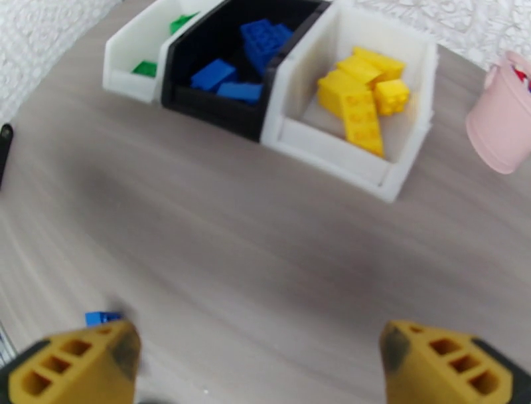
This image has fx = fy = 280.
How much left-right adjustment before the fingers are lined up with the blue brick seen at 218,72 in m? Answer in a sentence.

Centering the tool tip on the blue brick seen at 218,72 calls for a sideways translation of 0.048 meters left.

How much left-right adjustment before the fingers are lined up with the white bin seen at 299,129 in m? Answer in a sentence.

Centering the tool tip on the white bin seen at 299,129 calls for a sideways translation of 0.027 meters right.

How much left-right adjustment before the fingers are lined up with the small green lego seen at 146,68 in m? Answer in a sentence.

Centering the tool tip on the small green lego seen at 146,68 calls for a sideways translation of 0.153 meters left.

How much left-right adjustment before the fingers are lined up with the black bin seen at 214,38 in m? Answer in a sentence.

Centering the tool tip on the black bin seen at 214,38 calls for a sideways translation of 0.057 meters left.

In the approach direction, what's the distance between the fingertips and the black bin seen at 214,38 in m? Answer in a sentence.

The gripper's remaining advance to be level with the black bin seen at 214,38 is 0.271 meters.

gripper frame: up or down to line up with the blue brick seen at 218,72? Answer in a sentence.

In the gripper's own frame, pointing straight at the blue brick seen at 218,72 requires the gripper to move up.

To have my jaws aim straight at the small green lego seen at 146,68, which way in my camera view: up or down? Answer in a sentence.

For the jaws to point directly at the small green lego seen at 146,68, the camera frame direction is up.

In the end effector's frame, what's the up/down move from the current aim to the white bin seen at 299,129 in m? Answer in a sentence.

The end-effector-frame vertical offset from the gripper line to the white bin seen at 299,129 comes out to 0.039 meters up.

